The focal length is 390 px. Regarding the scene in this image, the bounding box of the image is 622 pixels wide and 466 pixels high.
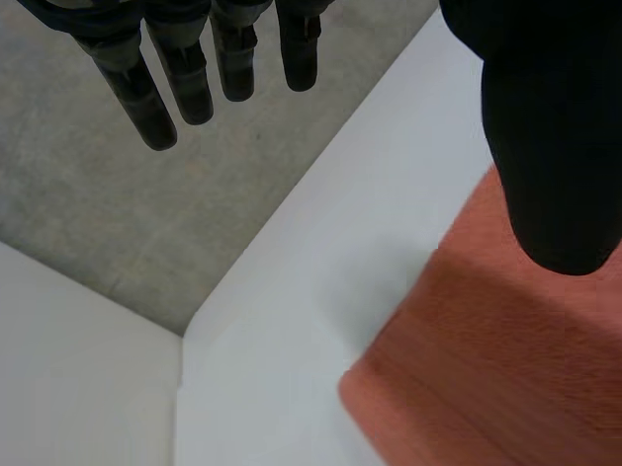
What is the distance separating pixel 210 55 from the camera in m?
0.57

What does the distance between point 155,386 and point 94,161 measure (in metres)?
0.34

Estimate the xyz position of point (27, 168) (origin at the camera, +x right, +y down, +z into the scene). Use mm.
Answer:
(-406, -93, 552)

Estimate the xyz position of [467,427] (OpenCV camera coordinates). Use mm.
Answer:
(80, 101, 197)

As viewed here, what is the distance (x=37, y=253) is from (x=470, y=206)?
614 millimetres

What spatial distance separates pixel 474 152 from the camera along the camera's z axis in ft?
1.08

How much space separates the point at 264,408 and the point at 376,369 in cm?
13.0

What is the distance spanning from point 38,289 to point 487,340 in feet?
1.84

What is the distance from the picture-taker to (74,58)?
20.94 inches

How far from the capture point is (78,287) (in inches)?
23.22

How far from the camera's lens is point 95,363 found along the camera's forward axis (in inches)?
18.61

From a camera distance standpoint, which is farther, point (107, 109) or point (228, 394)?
point (107, 109)

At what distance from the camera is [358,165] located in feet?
1.66

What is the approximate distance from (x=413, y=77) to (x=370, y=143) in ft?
0.39

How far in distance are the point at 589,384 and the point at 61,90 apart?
2.145 feet

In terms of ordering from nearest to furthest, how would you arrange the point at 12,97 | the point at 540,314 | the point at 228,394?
the point at 540,314 < the point at 228,394 < the point at 12,97

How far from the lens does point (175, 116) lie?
23.04 inches

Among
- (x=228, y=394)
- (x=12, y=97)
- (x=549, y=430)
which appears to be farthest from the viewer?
(x=12, y=97)

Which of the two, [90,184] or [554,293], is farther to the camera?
[90,184]

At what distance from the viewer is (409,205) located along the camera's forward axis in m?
0.35

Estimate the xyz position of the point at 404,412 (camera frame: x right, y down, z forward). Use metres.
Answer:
(0.056, 0.107, 0.228)

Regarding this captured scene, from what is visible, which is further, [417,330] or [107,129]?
[107,129]

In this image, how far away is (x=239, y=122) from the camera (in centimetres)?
61.8
